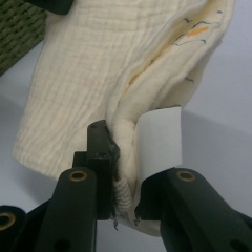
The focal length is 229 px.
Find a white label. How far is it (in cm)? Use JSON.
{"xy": [159, 142], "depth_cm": 7.9}
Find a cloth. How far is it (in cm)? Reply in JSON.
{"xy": [85, 67], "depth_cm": 15.0}
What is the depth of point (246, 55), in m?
0.237
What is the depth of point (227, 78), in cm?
22.7
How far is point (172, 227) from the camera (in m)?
0.066
